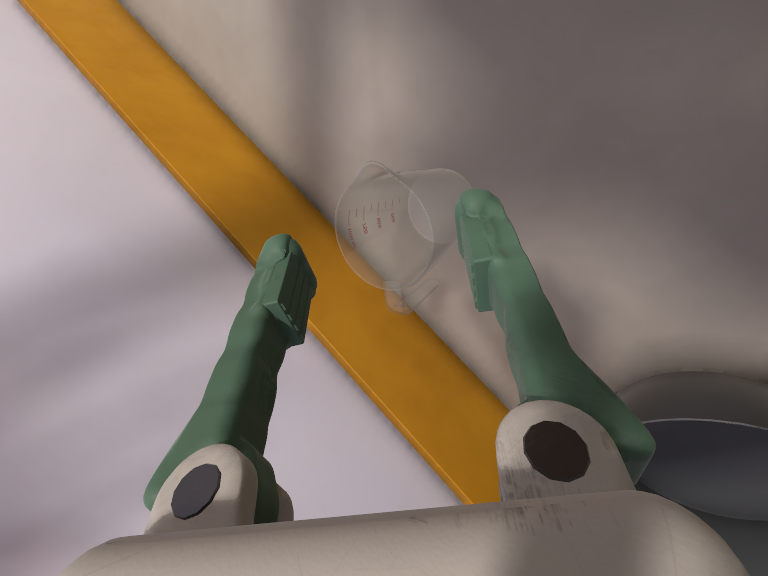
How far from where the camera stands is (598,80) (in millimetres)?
307

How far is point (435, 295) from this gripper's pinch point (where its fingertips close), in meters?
0.38

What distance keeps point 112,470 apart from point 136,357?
0.322ft

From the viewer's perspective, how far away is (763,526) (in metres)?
0.36

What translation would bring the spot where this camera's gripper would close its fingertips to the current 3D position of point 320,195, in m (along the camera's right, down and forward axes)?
(-0.105, -0.138, 0.417)

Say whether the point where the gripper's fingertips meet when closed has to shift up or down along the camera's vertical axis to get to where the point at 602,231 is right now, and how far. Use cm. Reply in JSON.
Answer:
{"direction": "up", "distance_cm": 4.3}

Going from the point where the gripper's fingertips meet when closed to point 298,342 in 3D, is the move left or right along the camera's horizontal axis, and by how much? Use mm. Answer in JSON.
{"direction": "left", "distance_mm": 29}

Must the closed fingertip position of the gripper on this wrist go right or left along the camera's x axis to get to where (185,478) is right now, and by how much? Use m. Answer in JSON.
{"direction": "left", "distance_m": 0.037}

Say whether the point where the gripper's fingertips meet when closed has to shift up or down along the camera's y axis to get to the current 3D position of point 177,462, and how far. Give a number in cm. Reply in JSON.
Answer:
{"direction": "down", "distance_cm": 5.4}

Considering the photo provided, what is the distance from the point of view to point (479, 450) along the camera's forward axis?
43.2cm

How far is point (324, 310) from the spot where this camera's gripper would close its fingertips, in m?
0.32

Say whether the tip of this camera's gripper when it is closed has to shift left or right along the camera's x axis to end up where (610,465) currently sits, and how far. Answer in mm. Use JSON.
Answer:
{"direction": "right", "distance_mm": 35}

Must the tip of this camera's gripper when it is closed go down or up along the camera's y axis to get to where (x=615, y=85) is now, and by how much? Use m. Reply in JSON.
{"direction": "up", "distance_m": 0.168}

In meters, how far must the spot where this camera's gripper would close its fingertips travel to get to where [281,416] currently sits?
0.29

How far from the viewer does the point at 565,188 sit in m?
0.35

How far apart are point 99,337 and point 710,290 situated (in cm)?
58.7

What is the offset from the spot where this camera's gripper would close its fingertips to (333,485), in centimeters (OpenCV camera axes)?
(-5.0, 21.8, 20.1)

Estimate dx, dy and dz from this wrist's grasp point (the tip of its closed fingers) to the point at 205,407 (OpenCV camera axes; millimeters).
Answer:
(-42, 46, -55)

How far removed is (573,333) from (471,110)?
0.961 ft

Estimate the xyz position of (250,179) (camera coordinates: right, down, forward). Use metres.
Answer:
(-0.214, -0.174, 0.528)
